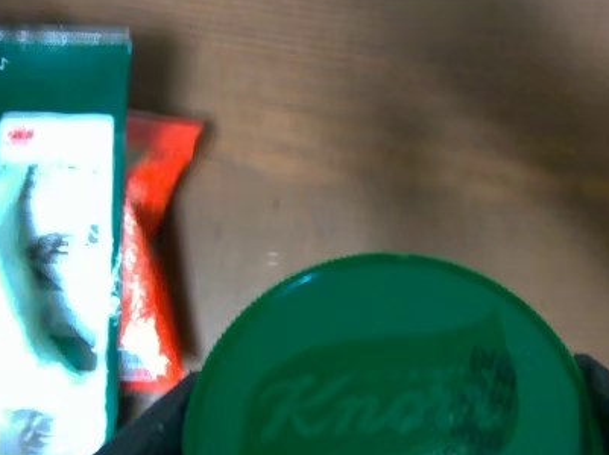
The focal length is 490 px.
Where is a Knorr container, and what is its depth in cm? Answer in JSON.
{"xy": [389, 389], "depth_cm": 7.1}
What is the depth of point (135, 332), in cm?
25.8
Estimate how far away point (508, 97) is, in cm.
33.4
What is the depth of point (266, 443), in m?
0.07
